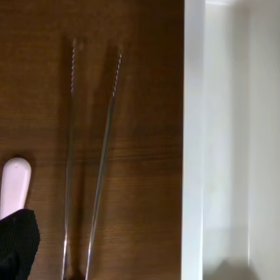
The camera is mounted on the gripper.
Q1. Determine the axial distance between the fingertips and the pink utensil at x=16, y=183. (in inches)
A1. 4.8

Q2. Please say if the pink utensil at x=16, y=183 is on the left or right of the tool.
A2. left

